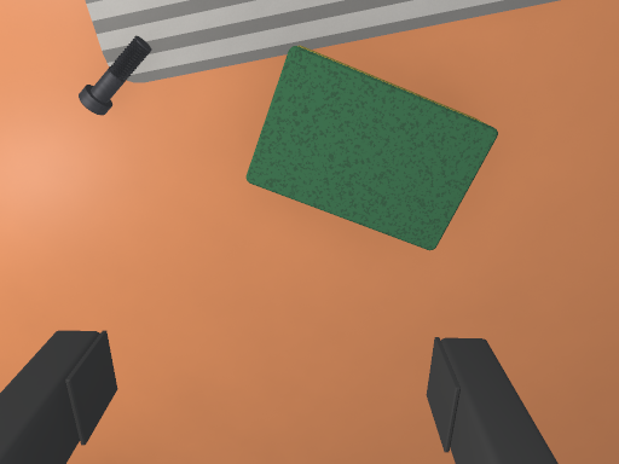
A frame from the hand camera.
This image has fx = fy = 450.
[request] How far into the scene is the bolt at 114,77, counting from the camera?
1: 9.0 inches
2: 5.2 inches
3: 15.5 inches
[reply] 1
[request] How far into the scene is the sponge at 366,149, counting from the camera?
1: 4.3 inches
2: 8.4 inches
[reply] 2
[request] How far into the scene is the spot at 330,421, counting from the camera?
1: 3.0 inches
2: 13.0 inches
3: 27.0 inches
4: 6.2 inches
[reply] 2
